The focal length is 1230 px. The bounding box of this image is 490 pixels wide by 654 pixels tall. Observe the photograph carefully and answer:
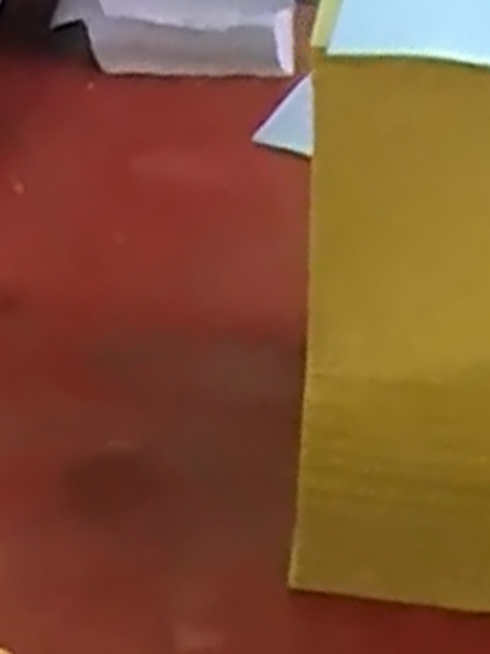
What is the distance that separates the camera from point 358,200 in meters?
0.366

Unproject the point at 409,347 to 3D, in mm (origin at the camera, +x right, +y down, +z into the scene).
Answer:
(53, 7, 400)

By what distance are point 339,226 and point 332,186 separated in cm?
1.4

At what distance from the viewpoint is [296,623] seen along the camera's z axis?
1.561ft

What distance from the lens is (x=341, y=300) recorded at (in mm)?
393

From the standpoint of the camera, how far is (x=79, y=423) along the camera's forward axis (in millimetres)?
557

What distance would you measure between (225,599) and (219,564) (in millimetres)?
20

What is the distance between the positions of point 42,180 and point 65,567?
26.6 centimetres

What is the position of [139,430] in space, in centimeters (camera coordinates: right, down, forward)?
(-4.8, 4.8, 56.3)

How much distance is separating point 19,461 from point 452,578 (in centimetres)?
19.3

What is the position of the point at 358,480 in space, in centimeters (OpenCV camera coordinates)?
(4.1, 5.6, 44.4)

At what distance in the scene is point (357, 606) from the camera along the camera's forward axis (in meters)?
0.482

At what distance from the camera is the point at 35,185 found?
2.229 ft

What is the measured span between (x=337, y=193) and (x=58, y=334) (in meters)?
0.270

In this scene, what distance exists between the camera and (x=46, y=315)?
0.616 meters

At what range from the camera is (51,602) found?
479 mm

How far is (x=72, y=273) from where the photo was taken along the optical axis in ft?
2.091

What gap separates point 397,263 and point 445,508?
0.364 ft
